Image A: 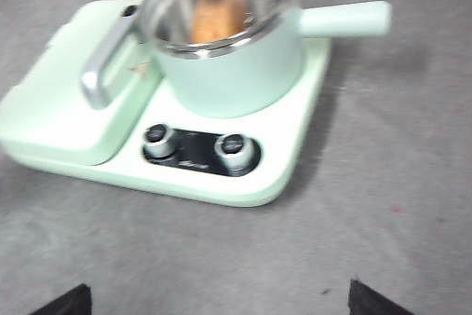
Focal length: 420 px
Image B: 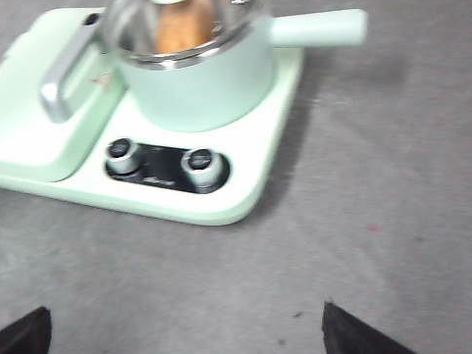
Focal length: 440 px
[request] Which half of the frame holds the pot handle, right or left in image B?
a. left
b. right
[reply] b
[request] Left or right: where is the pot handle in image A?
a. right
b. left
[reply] a
